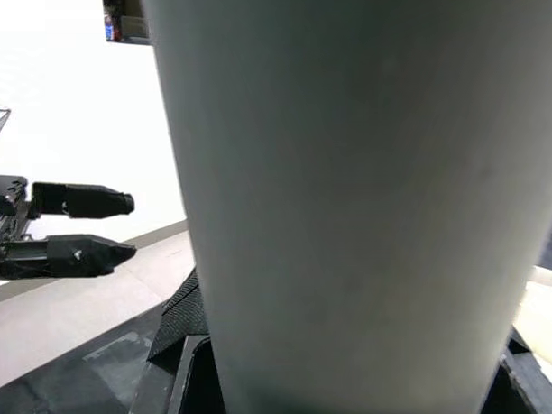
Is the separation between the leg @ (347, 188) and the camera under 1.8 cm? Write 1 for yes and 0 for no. 0
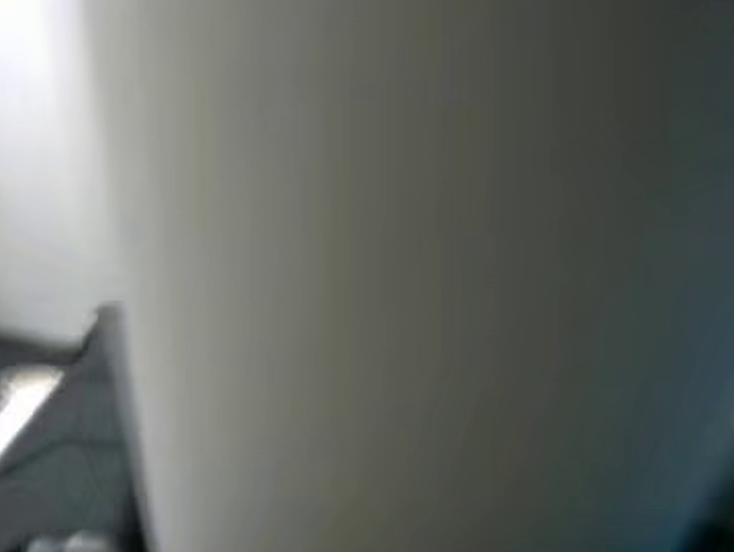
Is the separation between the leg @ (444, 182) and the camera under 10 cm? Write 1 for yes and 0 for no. 1
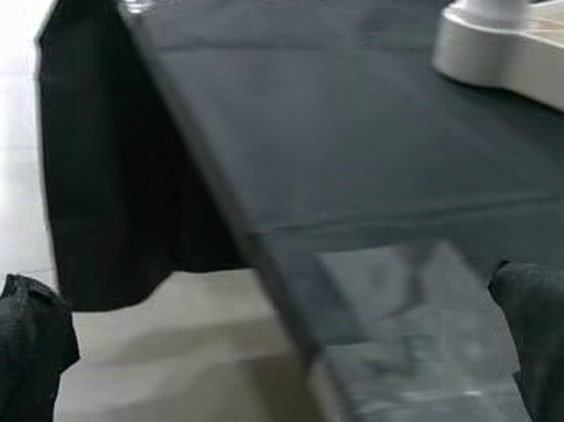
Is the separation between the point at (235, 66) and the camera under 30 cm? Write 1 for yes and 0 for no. 0
